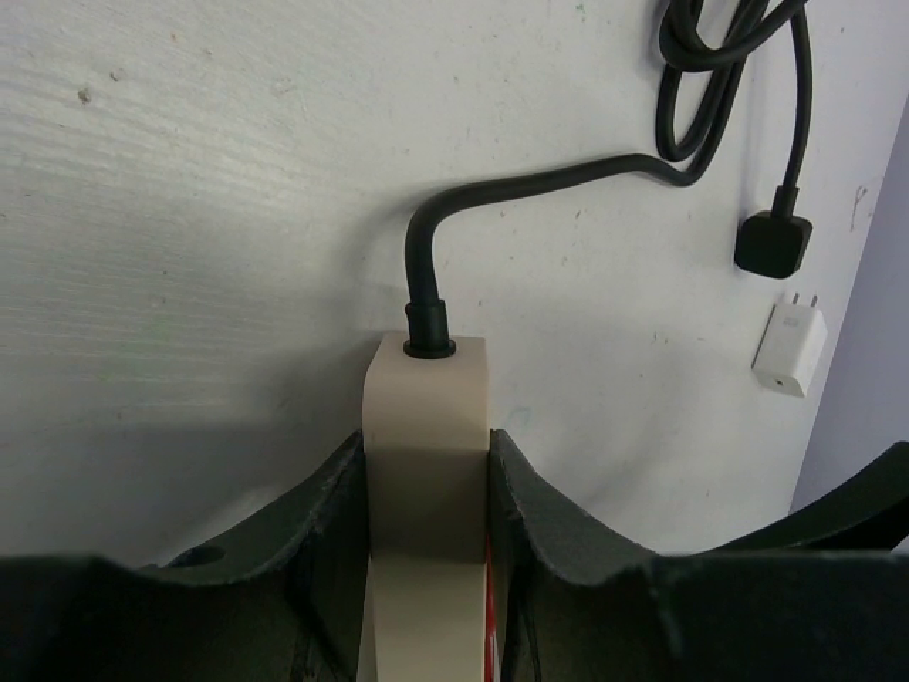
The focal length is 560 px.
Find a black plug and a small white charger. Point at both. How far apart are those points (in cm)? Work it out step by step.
Black plug: pixel (771, 242), depth ≈ 31.9 cm
Small white charger: pixel (788, 348), depth ≈ 39.8 cm
Difference across the image ≈ 8.4 cm
Depth difference = 39.8 − 31.9 = 7.9 cm
Straight-line distance = √(difference across the image² + depth difference²) = √(8.4² + 7.9²) = 11.5 cm
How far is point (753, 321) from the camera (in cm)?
38.9
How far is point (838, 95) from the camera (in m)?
0.42
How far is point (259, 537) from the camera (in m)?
0.08
